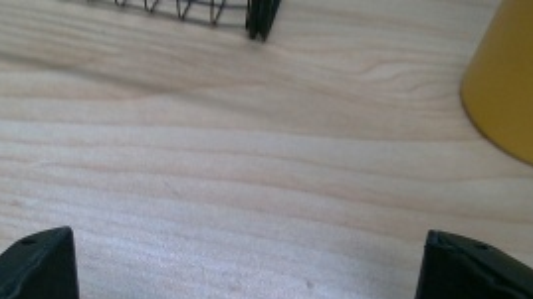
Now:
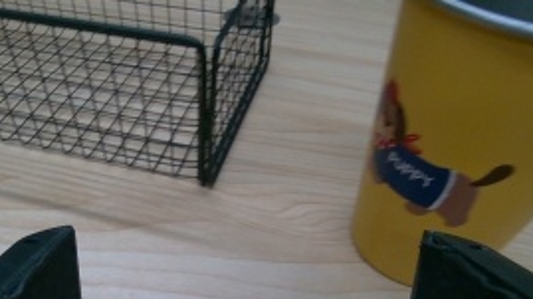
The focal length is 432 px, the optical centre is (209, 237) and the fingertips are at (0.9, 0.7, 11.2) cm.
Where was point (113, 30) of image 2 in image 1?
out of view
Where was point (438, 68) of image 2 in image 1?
out of view
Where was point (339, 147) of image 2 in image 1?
out of view
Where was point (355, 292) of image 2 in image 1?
[476, 179]
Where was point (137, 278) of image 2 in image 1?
[173, 161]
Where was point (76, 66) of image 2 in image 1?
out of view
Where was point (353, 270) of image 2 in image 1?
[470, 149]
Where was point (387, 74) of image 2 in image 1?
out of view
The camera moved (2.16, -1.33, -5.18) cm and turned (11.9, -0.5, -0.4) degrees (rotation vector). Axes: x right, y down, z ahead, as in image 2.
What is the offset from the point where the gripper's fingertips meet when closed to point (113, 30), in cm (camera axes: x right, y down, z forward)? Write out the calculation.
Match in image 1: out of view, so can't triangulate
Depth by eye ≈ 17.5 cm
Right of the camera = (x − centre x) × depth ÷ focal length = (113 − 209) × 17.5 ÷ 432 = -3.9 cm
Down from the camera = (y − centre y) × depth ÷ focal length = (30 − 237) × 17.5 ÷ 432 = -8.4 cm
Offset = (right, down, depth) − fingertips = (-3.9, -8.4, 17.5) − (0.9, 0.7, 11.2) = (-4.8, -9.1, 6.3) cm
Would closing now pinch that exact spot? no
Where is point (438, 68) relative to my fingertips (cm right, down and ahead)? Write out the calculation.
Match in image 1: out of view, so can't triangulate
Depth by eye ≈ 12.2 cm
Right of the camera = (x − centre x) × depth ÷ focal length = (438 − 209) × 12.2 ÷ 432 = 6.5 cm
Down from the camera = (y − centre y) × depth ÷ focal length = (68 − 237) × 12.2 ÷ 432 = -4.8 cm
Offset = (right, down, depth) − fingertips = (6.5, -4.8, 12.2) − (0.9, 0.7, 11.2) = (5.6, -5.5, 1.0) cm
Would closing now pinch that exact spot? no
